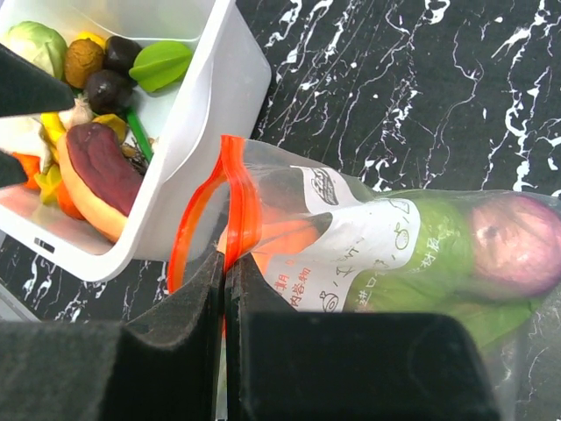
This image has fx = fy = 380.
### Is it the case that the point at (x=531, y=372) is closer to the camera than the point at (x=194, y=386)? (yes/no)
No

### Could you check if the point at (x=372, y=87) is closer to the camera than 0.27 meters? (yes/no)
No

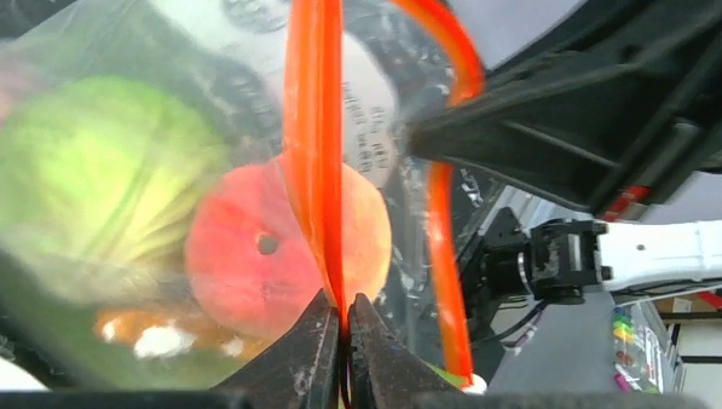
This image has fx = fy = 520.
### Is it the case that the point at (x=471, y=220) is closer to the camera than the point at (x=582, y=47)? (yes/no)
No

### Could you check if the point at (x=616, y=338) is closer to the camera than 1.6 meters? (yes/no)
Yes

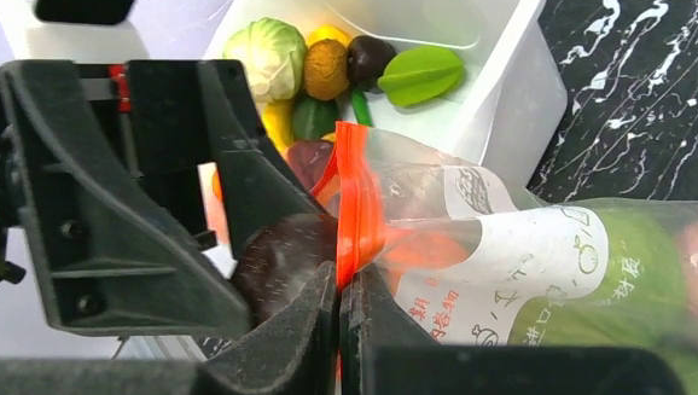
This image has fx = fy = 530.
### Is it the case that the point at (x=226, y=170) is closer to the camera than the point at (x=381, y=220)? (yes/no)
No

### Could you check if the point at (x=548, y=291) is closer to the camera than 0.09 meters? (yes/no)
No

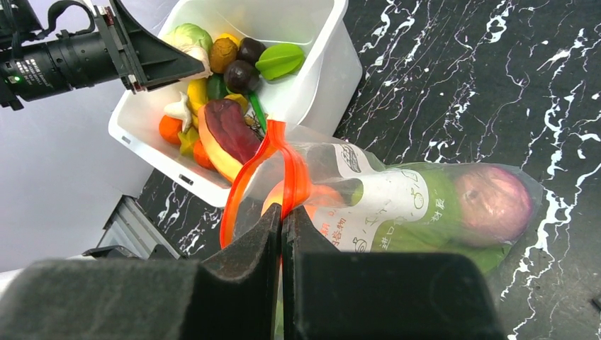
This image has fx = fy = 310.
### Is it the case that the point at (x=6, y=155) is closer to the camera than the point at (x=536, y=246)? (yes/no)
No

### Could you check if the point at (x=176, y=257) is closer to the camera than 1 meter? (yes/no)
Yes

